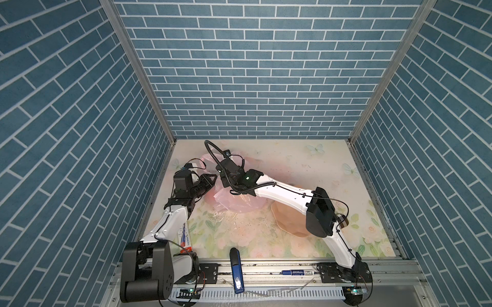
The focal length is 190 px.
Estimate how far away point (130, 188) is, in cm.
85.0
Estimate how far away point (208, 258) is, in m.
0.798
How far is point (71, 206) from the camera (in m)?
0.573
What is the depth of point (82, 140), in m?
0.612
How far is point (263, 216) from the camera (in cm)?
90.8
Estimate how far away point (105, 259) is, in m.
0.707
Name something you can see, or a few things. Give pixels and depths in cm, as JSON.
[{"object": "blue black handheld device", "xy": [234, 256], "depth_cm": 77.3}]
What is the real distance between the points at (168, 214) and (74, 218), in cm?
31.3
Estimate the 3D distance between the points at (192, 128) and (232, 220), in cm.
64.8
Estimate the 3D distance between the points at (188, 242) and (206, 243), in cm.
7.8
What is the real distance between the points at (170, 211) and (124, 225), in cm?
41.0
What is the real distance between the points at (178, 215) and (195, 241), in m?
0.332
